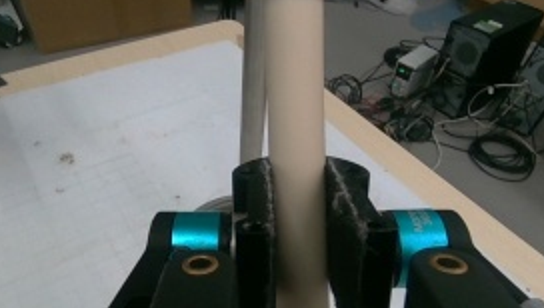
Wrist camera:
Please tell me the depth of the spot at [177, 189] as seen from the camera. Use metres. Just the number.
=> 0.504
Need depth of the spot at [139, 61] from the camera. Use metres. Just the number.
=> 0.712
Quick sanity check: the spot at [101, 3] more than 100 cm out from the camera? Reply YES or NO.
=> YES
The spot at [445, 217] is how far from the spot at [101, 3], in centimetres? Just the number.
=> 214.1
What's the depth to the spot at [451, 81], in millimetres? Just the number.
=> 1701
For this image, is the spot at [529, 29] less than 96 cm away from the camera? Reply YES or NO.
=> NO
